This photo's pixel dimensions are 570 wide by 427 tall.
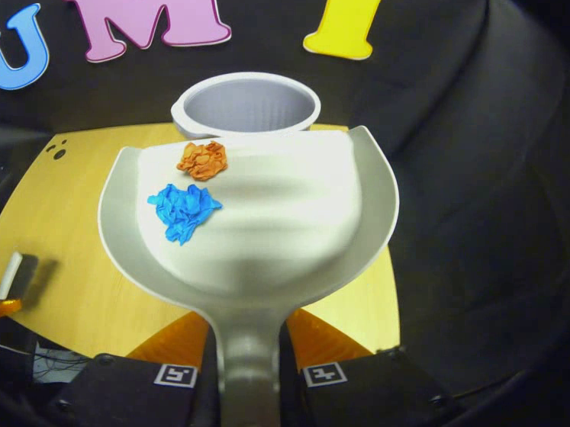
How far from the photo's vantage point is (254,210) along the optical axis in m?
0.17

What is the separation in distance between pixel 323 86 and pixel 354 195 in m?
0.44

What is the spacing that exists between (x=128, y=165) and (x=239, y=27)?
380 mm

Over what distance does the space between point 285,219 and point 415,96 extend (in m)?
0.58

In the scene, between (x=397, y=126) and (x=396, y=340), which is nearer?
(x=396, y=340)

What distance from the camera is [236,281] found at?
5.86 inches

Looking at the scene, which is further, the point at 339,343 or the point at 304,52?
the point at 304,52

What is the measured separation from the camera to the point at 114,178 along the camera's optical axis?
0.15 metres

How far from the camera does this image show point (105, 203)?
0.14m

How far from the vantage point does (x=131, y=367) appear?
0.190 feet

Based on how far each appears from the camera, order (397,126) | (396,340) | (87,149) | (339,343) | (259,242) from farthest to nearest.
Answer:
(397,126) → (87,149) → (396,340) → (259,242) → (339,343)

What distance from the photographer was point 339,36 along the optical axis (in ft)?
1.15

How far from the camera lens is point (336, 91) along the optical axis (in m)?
0.50

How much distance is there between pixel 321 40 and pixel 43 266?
76.0 centimetres

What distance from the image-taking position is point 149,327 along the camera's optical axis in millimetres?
293

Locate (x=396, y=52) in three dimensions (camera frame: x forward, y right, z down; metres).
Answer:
(0.376, 0.262, -0.379)

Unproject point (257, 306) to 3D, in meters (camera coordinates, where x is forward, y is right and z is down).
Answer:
(0.122, -0.013, 0.057)

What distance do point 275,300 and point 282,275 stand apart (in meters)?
0.02

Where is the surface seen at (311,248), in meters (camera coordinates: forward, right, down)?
(0.160, 0.018, 0.027)

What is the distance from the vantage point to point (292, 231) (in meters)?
0.17

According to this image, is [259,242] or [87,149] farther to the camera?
[87,149]

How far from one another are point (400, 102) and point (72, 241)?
2.729 feet

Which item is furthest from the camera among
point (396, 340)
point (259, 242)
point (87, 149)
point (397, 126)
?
point (397, 126)
